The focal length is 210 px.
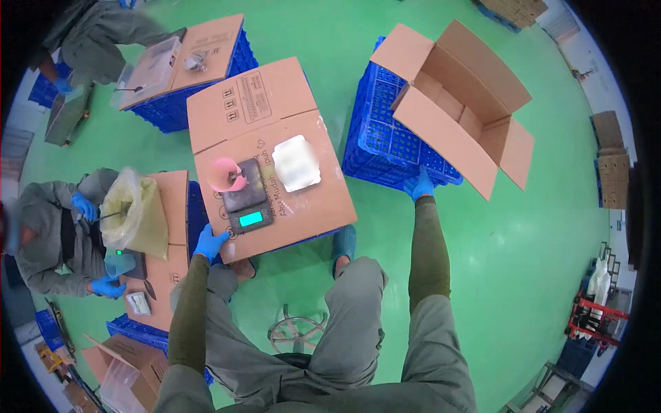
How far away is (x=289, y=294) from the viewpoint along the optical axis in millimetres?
977

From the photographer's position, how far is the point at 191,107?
0.56 metres

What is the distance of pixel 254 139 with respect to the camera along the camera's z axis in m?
0.58

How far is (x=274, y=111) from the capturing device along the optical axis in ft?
1.92

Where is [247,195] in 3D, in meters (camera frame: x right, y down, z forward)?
(-0.194, -0.054, 0.556)

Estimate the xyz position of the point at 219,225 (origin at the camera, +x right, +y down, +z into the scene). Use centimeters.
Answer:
(-29.5, 2.9, 58.1)

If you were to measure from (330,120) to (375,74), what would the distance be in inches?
20.33

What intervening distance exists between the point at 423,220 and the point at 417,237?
0.150 ft

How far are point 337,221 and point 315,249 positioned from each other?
15.21 inches

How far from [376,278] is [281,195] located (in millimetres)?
339

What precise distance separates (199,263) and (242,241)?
17.0cm

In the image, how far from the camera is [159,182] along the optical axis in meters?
0.56

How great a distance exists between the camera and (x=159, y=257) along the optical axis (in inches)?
22.01

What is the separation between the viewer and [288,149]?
0.58 metres

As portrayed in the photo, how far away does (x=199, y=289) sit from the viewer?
15.82 inches

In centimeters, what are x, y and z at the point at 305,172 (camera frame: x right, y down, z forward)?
(-3.7, -11.6, 56.8)

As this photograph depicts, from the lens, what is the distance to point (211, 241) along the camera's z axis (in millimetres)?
522
